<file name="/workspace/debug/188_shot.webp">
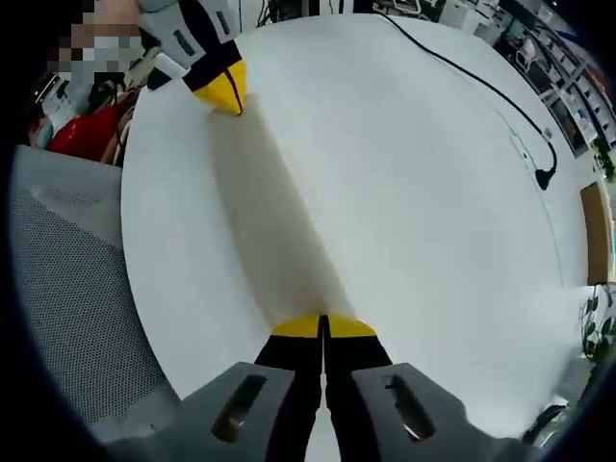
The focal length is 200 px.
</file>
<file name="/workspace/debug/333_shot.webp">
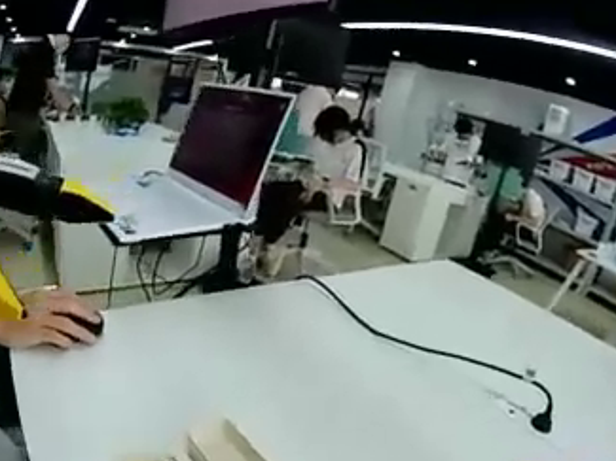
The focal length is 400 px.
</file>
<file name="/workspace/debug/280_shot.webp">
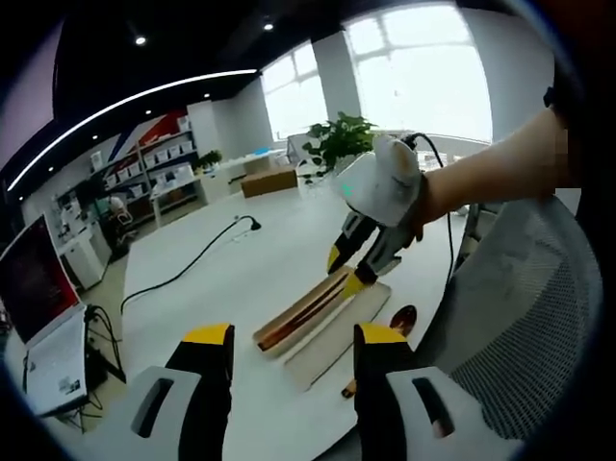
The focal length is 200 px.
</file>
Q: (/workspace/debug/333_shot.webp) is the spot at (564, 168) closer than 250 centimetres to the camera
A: no
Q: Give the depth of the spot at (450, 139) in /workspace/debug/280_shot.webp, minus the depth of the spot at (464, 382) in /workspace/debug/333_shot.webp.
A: 106.4 centimetres
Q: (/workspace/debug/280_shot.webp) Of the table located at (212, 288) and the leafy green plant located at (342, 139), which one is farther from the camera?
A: the leafy green plant
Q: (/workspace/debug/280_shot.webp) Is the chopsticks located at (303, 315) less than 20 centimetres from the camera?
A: no
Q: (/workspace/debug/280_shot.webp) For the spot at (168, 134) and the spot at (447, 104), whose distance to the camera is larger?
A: the spot at (168, 134)
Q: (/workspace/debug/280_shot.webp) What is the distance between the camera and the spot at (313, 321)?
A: 33.0 centimetres
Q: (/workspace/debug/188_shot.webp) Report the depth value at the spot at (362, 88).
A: 20.3 centimetres
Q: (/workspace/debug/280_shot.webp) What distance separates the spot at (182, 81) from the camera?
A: 294.6 centimetres
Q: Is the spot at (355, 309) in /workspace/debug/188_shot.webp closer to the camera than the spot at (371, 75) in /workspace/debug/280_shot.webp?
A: yes
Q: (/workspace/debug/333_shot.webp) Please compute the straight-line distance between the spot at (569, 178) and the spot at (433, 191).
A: 281.9 centimetres
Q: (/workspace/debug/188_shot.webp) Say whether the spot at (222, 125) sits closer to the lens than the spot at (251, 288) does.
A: no
